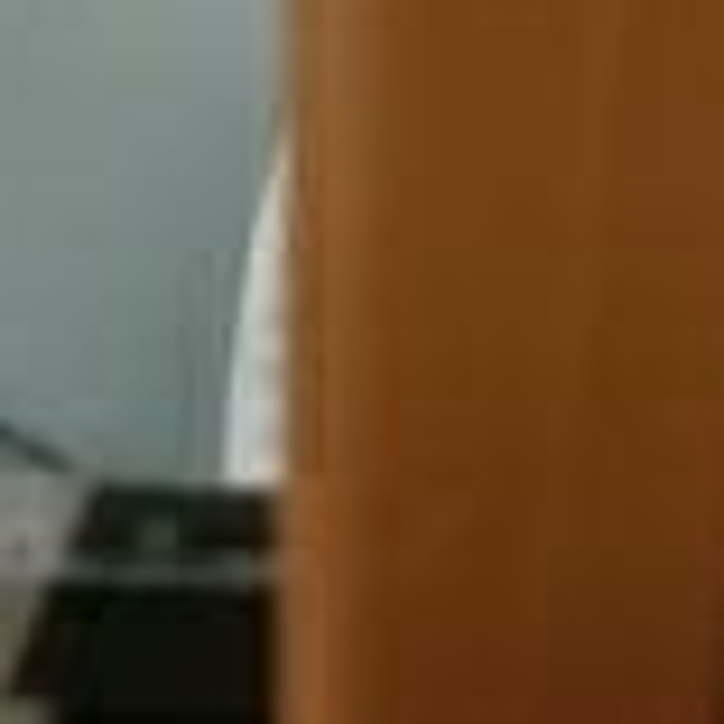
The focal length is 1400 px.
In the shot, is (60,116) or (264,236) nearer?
(264,236)

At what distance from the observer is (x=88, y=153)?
26.0cm

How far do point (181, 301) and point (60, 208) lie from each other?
32mm

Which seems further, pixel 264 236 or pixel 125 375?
pixel 125 375

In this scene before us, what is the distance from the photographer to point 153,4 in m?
0.246

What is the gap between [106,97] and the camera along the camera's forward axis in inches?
10.05

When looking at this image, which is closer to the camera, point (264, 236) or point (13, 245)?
point (264, 236)

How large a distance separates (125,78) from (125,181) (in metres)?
0.018

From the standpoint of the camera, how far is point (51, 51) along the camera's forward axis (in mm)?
261

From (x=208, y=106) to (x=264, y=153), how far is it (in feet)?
0.048

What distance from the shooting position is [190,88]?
0.245 meters

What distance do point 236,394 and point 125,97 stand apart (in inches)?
2.73

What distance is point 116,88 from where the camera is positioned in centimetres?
25.4

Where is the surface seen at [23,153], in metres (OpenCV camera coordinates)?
(-0.063, -0.039, 0.268)

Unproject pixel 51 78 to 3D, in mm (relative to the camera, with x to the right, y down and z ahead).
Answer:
(-57, -52, 262)

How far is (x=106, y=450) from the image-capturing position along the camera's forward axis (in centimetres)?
26.3

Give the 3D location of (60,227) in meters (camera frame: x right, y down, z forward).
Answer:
(-0.056, -0.025, 0.266)

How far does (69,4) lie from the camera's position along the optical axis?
257 mm

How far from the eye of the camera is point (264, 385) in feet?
0.690

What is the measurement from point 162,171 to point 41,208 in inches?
1.17

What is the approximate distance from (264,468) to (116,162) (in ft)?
0.246
